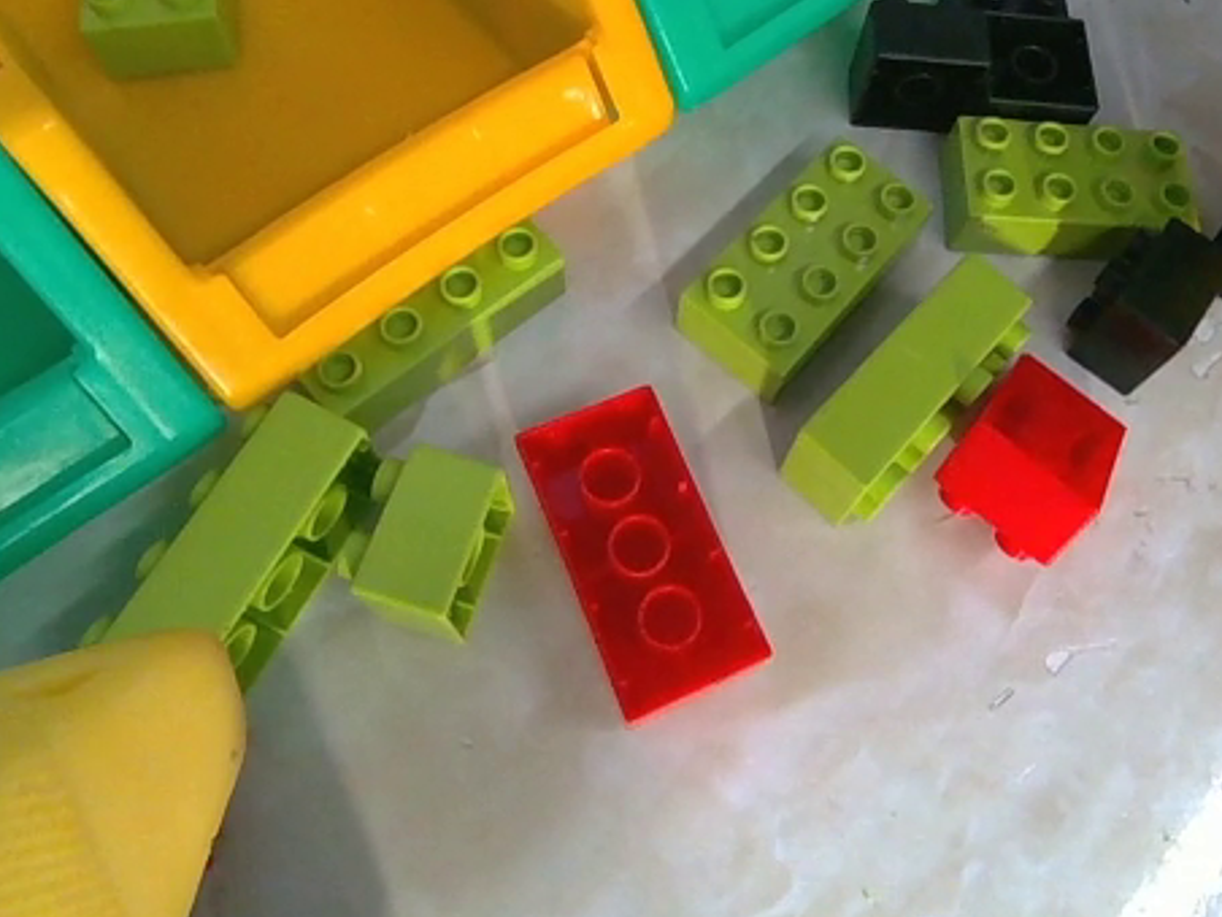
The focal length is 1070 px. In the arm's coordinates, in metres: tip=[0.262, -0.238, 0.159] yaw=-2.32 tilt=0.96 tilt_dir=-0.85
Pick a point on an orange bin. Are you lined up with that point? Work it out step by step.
Orange bin: at (447, 66)
Where the gripper would land if lowered straight down: (658, 804)
Offset right in the picture ≈ -0.068 m
Offset up in the picture ≈ 0.180 m
Picture right, in the arm's axes = (cos(yaw), sin(yaw)) = (cos(-2.32), sin(-2.32)) = (-0.681, -0.732)
Picture up, in the arm's axes = (-sin(yaw), cos(yaw)) = (0.732, -0.681)
Move = offset right · picture right + offset up · picture up = -0.068 · (-0.681, -0.732) + 0.180 · (0.732, -0.681) = (0.178, -0.073) m
Target = tip + move = (0.262, -0.238) + (0.178, -0.073) = (0.440, -0.311) m
Distance to move = √(0.178² + (-0.073)²) = 0.192 m
Lined up (within 0.02 m)? 0.192 ≥ 0.02, so no
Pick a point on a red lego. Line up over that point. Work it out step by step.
Red lego: at (671, 620)
Where the gripper would land if lowered straight down: (658, 804)
Offset right in the picture ≈ 0.000 m
Offset up in the picture ≈ 0.033 m
Picture right, in the arm's axes = (cos(yaw), sin(yaw)) = (cos(-2.32), sin(-2.32)) = (-0.681, -0.732)
Picture up, in the arm's axes = (-sin(yaw), cos(yaw)) = (0.732, -0.681)
Move = offset right · picture right + offset up · picture up = 0.000 · (-0.681, -0.732) + 0.033 · (0.732, -0.681) = (0.024, -0.022) m
Target = tip + move = (0.262, -0.238) + (0.024, -0.022) = (0.286, -0.260) m
Distance to move = √(0.024² + (-0.022)²) = 0.033 m
Already lined up (within 0.02 m)? 0.033 ≥ 0.02, so no
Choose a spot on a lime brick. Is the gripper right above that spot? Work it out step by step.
Lime brick: at (766, 304)
Where the gripper would land if lowered straight down: (658, 804)
Offset right in the picture ≈ 0.018 m
Offset up in the picture ≈ 0.107 m
Picture right, in the arm's axes = (cos(yaw), sin(yaw)) = (cos(-2.32), sin(-2.32)) = (-0.681, -0.732)
Picture up, in the arm's axes = (-sin(yaw), cos(yaw)) = (0.732, -0.681)
Move = offset right · picture right + offset up · picture up = 0.018 · (-0.681, -0.732) + 0.107 · (0.732, -0.681) = (0.066, -0.086) m
Target = tip + move = (0.262, -0.238) + (0.066, -0.086) = (0.328, -0.324) m
Distance to move = √(0.066² + (-0.086)²) = 0.108 m
Lined up (within 0.02 m)? 0.108 ≥ 0.02, so no
